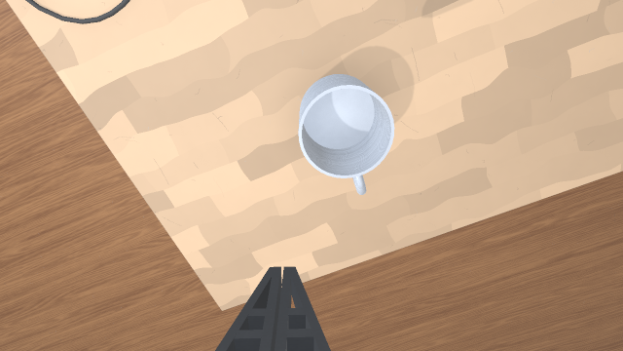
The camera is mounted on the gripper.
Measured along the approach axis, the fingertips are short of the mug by 277 millimeters.
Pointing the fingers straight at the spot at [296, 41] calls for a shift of 1 millimeter right and 87 millimeters up.
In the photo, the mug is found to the right of the gripper.
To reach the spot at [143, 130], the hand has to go left.
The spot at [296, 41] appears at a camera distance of 355 millimeters.
